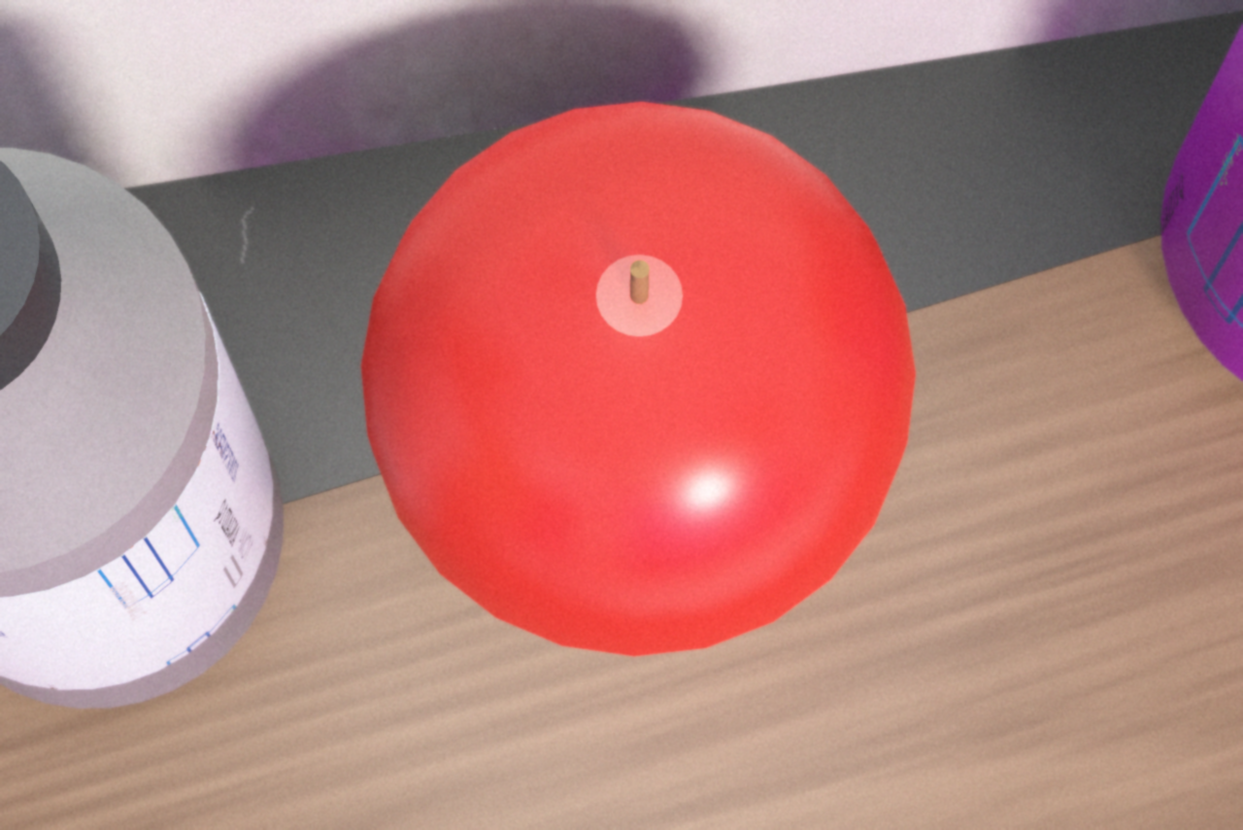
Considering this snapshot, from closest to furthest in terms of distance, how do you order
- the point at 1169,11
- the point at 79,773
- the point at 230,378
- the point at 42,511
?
the point at 42,511
the point at 230,378
the point at 79,773
the point at 1169,11

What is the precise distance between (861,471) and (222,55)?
114 mm

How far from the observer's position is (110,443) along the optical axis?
34.1 cm

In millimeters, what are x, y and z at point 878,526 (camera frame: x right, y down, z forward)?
(40, 17, 436)

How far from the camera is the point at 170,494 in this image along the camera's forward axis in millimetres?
356

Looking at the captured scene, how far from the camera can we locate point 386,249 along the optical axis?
44.8 cm

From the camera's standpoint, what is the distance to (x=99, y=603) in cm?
37.0

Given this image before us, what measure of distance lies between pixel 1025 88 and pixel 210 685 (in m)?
0.16

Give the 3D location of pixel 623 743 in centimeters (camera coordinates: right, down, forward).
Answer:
(0.0, 5.0, 42.6)

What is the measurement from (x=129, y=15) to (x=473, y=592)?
0.310ft

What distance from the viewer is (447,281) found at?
378mm

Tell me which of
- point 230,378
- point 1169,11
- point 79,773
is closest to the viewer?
point 230,378

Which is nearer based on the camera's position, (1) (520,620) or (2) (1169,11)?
(1) (520,620)

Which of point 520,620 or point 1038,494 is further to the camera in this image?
point 1038,494

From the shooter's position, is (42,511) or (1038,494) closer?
(42,511)

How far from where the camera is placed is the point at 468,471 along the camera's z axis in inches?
14.74

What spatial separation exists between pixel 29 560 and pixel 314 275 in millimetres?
113

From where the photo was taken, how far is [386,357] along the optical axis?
38.6 centimetres

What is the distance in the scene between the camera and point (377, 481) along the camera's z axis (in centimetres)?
43.8

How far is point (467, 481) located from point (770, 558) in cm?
4.2

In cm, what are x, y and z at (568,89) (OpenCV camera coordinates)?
(-0.8, -5.2, 44.5)

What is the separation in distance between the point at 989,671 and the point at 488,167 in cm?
11.3

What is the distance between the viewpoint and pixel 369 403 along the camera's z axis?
39.3 centimetres
